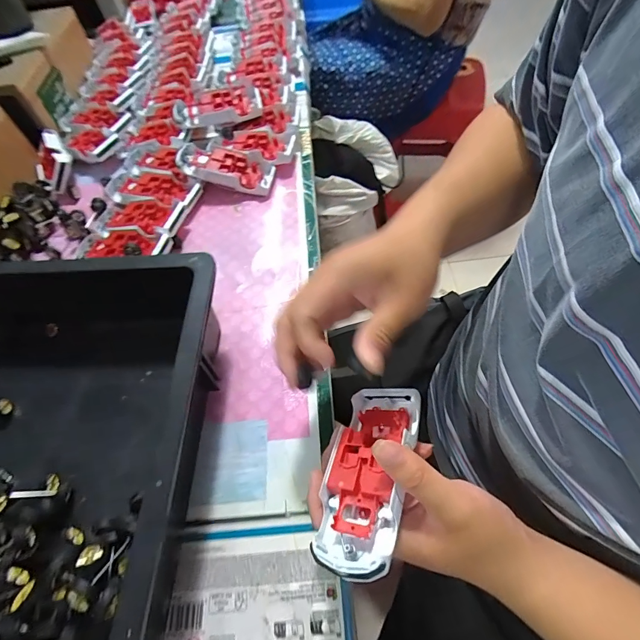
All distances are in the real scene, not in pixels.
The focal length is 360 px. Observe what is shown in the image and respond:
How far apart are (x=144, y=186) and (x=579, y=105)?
483mm

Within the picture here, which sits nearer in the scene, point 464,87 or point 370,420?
point 370,420

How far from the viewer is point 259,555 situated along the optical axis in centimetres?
29.1

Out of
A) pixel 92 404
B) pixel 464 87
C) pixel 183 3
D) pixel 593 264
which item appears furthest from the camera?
pixel 464 87

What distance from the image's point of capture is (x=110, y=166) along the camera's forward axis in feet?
1.858

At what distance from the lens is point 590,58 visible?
0.218 metres

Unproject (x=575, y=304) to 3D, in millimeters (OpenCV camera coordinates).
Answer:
(155, -10, 219)

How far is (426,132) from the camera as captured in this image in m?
1.235

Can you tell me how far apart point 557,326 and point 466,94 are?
1.241m

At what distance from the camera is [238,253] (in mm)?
454

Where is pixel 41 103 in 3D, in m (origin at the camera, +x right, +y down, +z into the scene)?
(-0.438, -0.340, 0.569)

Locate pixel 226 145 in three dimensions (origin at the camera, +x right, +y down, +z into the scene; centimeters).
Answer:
(-13.5, -25.2, 52.4)

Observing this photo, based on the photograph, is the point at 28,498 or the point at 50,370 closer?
the point at 28,498

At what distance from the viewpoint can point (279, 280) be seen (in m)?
0.429

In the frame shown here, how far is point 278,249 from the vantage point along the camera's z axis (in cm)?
45.5

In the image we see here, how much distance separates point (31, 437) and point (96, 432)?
2.53 inches

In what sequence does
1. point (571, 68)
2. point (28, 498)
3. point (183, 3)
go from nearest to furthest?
point (571, 68) < point (28, 498) < point (183, 3)

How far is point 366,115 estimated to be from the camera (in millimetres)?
1012

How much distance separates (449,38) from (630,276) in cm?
95.5

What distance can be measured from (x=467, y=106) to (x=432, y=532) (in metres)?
1.381

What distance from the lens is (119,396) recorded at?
364 millimetres

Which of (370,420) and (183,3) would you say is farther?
(183,3)

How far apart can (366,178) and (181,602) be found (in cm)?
96.2
